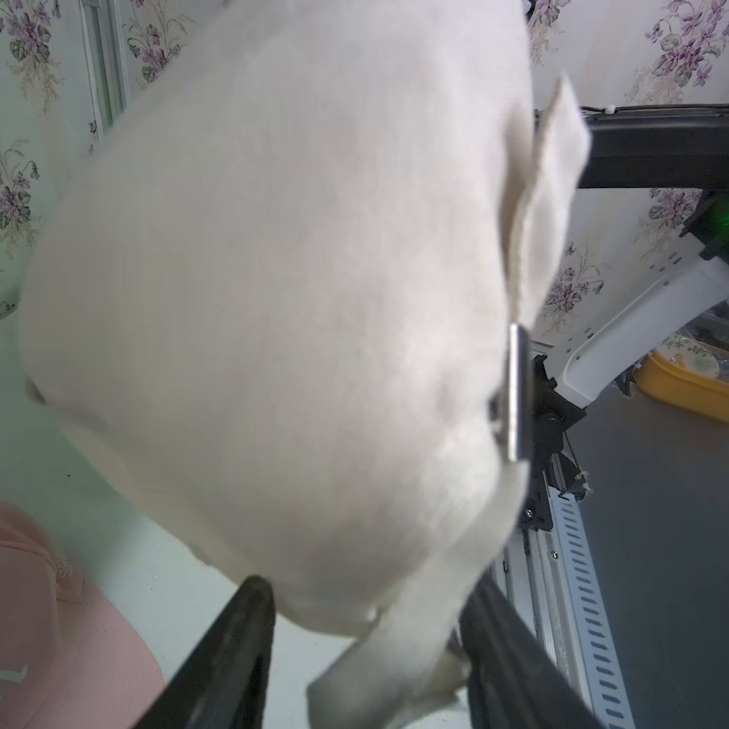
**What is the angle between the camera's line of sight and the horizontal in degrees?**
40

